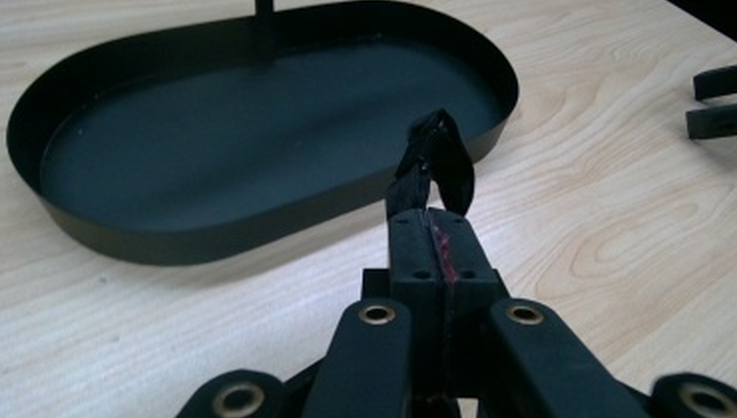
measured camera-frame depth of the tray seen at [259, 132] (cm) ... 27
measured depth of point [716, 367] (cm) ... 21
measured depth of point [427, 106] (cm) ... 31
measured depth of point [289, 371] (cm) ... 19
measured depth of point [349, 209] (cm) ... 24
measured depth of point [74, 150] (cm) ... 24
